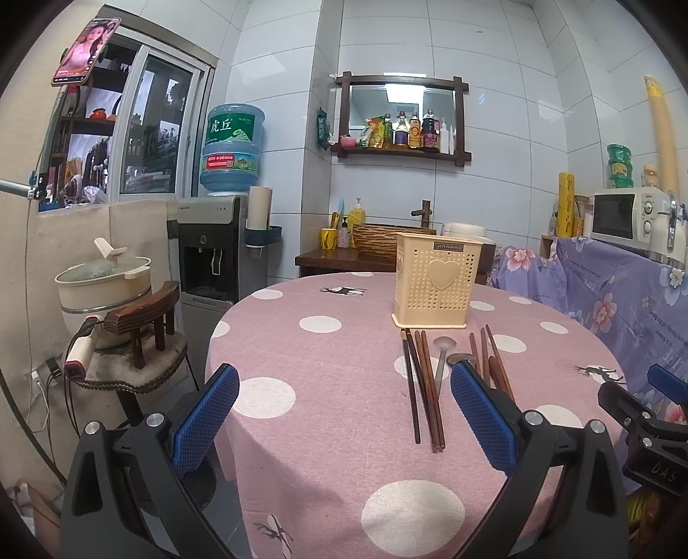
Looking at point (416, 97) and point (186, 286), what sits nearer the lens is point (186, 286).
Point (325, 405) and point (122, 305) differ in depth, and the closer of them is point (325, 405).
The estimated depth of point (514, 230) from the camera is 1.259 m.
Point (186, 286) and point (416, 97) are 1.572 m apart.
Seen from the camera, point (275, 198) lies at a depth of 1.118 m.
